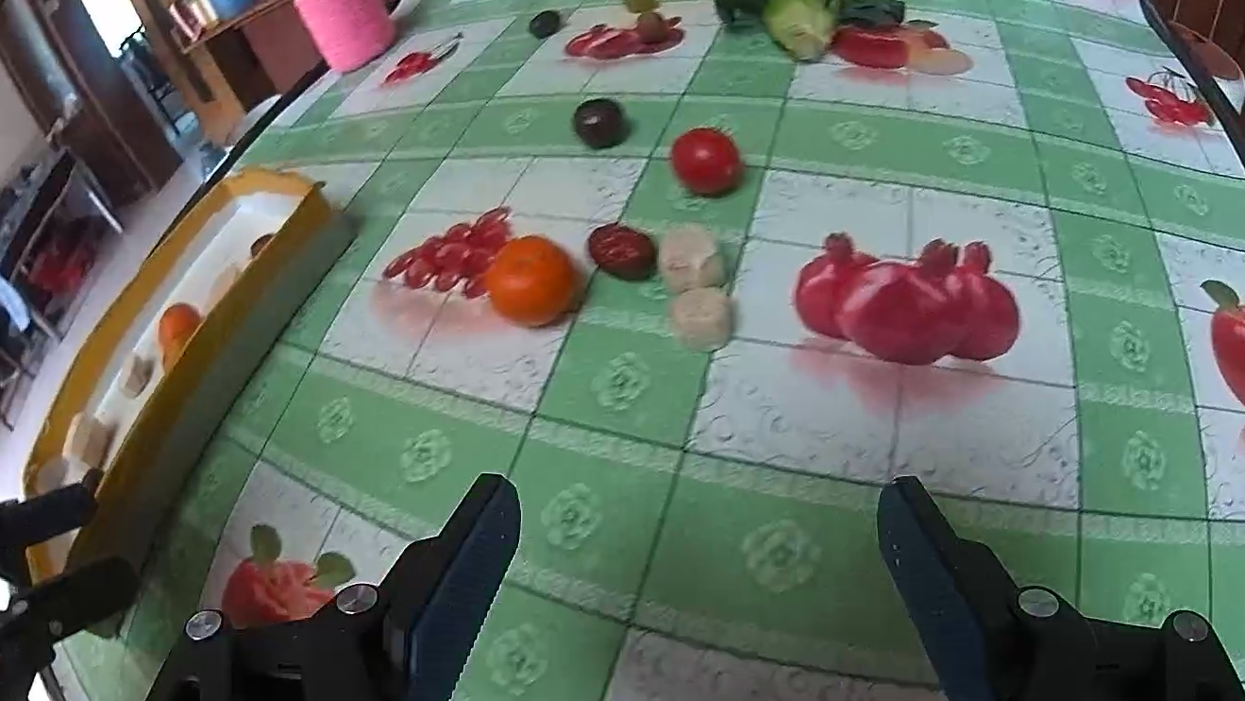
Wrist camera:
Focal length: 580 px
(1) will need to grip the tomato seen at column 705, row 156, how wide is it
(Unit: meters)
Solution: 0.029 m
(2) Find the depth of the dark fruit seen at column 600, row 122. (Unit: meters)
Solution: 0.278 m
